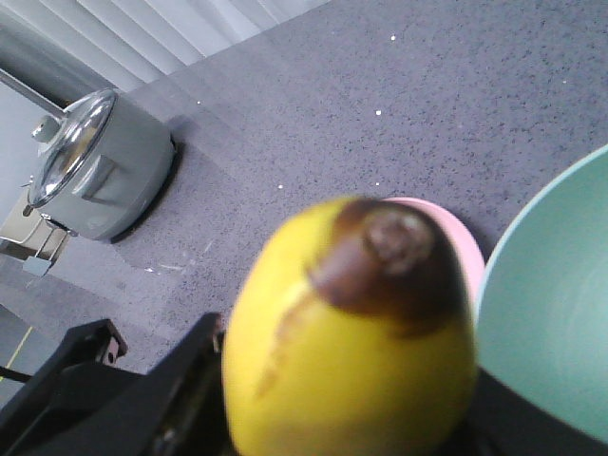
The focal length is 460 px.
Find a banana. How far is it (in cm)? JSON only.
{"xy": [349, 355], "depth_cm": 6.1}
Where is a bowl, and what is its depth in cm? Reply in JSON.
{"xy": [543, 304], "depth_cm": 23.9}
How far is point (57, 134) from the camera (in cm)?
85.3
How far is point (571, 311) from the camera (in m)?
0.244
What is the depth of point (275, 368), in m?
0.065
